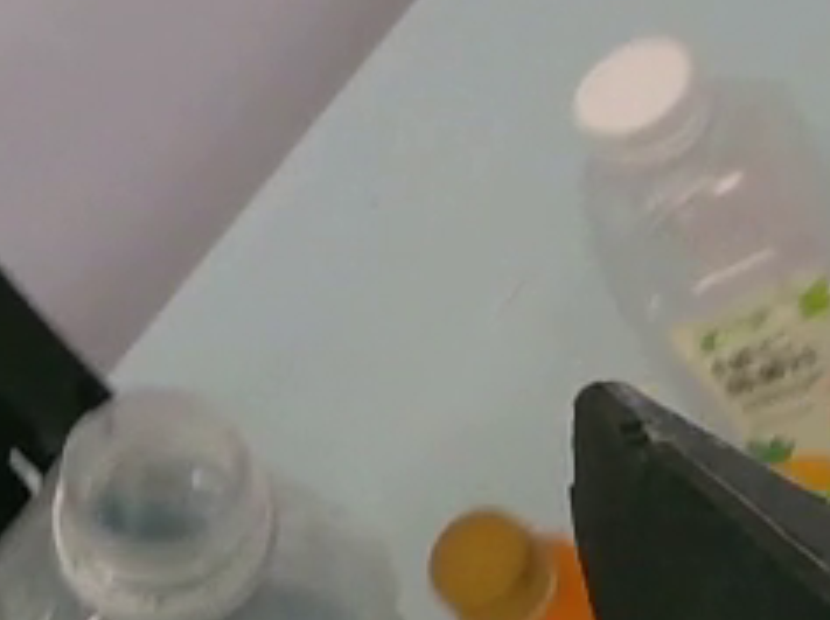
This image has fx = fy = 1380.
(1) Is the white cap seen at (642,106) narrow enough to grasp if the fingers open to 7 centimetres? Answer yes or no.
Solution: Yes
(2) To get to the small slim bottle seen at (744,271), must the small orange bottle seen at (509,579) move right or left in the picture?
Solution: right
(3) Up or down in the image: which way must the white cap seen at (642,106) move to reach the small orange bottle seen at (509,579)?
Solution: down
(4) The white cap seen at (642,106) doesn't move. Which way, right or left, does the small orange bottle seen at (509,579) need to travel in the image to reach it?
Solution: right
